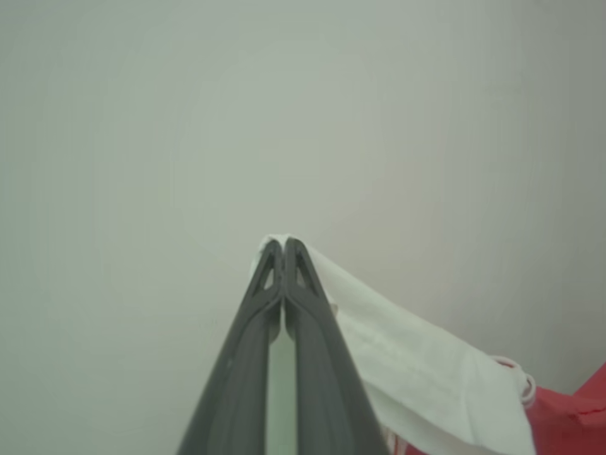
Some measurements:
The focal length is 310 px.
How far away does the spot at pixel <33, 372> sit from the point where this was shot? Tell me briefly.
The spot at pixel <33, 372> is at a depth of 0.259 metres.
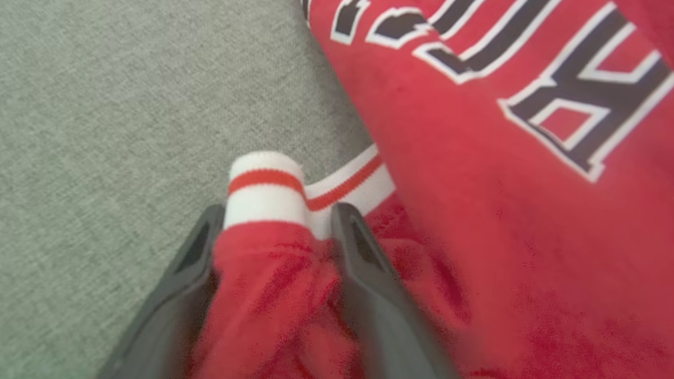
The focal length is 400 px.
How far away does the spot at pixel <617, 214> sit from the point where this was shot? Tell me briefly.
The spot at pixel <617, 214> is at a depth of 0.091 metres.
